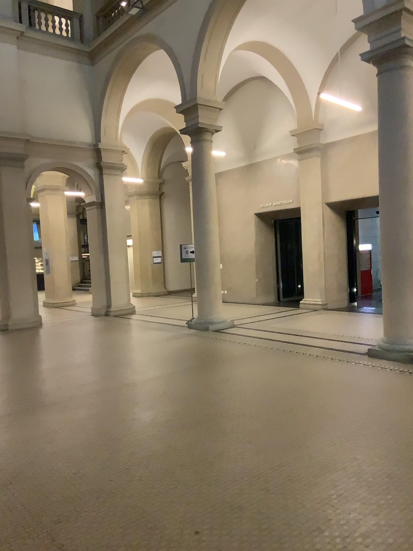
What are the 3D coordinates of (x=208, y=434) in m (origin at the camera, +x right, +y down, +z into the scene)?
(0.03, 1.41, 3.90)

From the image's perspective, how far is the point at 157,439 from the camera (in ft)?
12.7

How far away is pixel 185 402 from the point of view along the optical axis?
4746mm

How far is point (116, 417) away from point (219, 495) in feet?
5.67

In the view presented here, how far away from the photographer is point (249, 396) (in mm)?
4828

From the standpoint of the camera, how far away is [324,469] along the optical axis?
321 centimetres

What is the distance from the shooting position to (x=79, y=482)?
10.5 ft

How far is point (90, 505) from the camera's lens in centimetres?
289

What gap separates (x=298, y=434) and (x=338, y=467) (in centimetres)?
60

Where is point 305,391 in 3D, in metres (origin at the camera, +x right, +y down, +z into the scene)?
(1.06, 1.30, 4.86)

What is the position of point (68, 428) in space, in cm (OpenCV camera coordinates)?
(-125, 145, 416)

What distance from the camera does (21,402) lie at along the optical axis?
4.87 metres

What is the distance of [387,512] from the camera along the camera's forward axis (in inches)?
105

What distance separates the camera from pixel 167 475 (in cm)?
322
